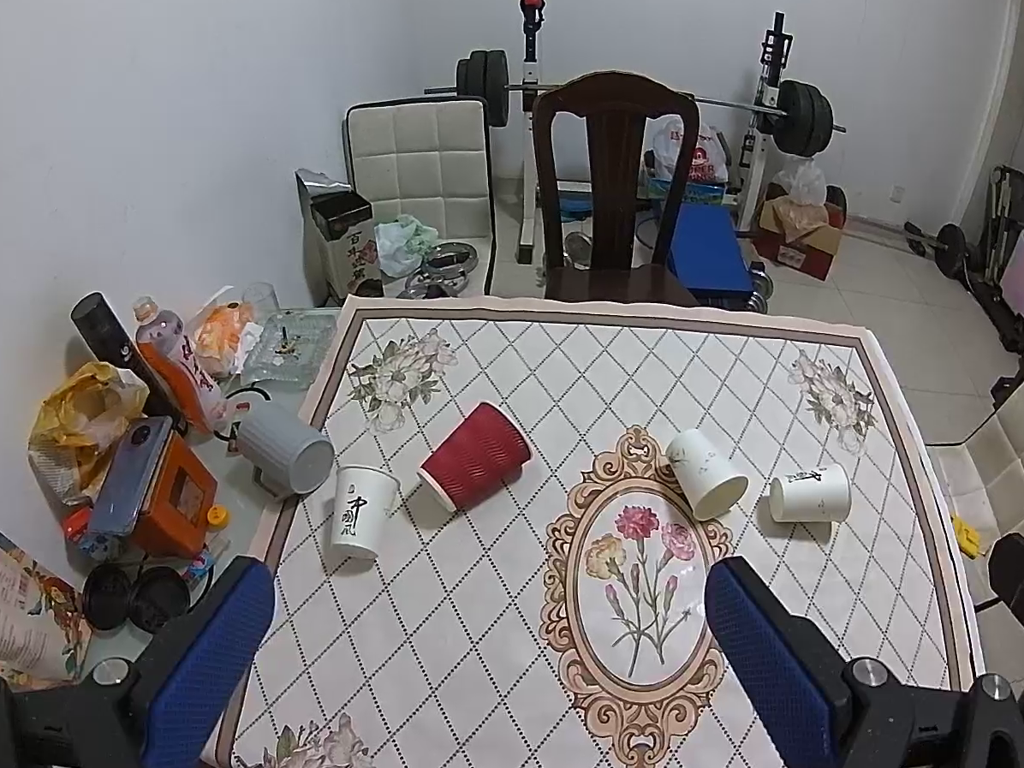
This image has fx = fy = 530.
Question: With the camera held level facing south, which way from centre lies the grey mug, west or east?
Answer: east

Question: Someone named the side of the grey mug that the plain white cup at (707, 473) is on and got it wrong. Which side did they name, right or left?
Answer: left

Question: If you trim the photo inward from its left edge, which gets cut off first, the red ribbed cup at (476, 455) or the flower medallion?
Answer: the red ribbed cup

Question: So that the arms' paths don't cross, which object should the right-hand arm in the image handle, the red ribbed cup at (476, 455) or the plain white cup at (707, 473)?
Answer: the plain white cup

